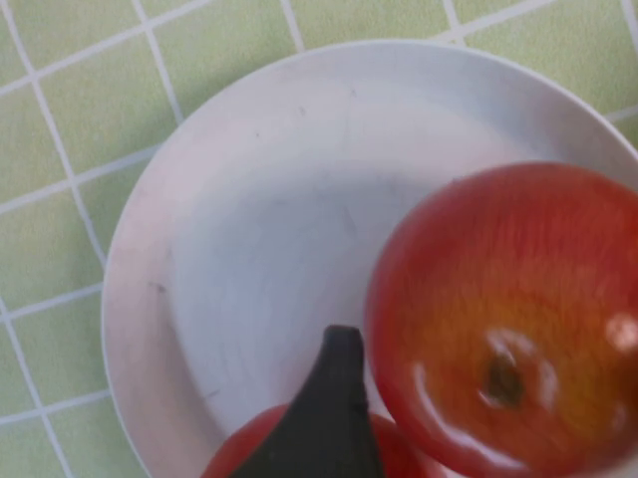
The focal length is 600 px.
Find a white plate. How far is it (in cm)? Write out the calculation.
Location: (266, 206)
Edges: (105, 352), (532, 74)
Apparent size = √((532 − 105)² + (352 − 74)²) = 510 px
Physical size ≈ 16.1 cm
Distance = focal length × physical size ÷ apparent size = 600 × 16.1 ÷ 510 = 18.9 cm
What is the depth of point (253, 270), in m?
0.212
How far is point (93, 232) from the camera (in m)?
0.227
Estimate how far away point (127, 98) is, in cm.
21.6
